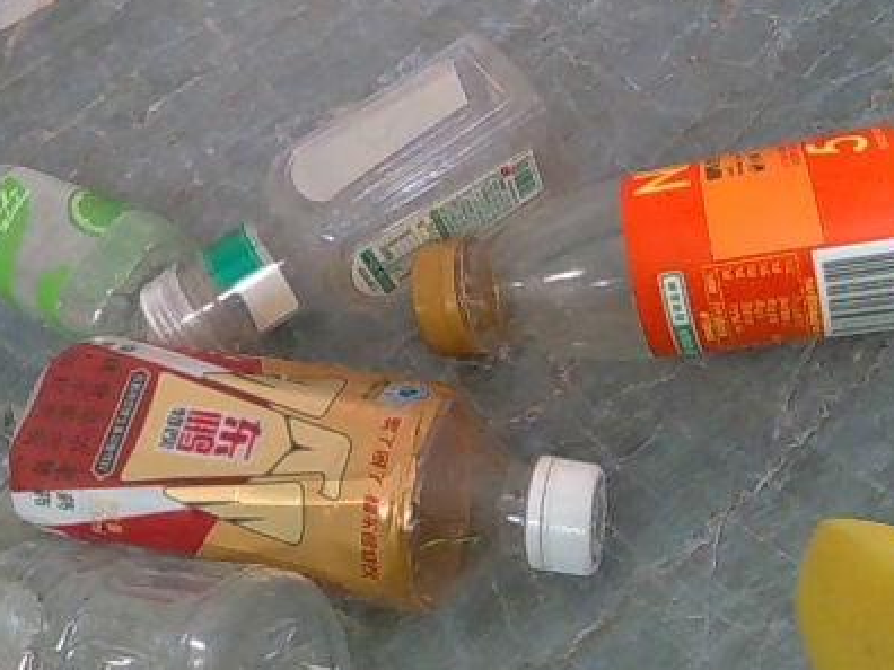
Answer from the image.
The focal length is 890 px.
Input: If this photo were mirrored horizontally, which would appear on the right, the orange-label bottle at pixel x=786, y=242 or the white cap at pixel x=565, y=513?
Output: the white cap
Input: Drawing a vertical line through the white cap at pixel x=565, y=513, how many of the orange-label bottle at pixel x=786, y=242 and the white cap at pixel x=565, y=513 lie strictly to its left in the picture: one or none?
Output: none
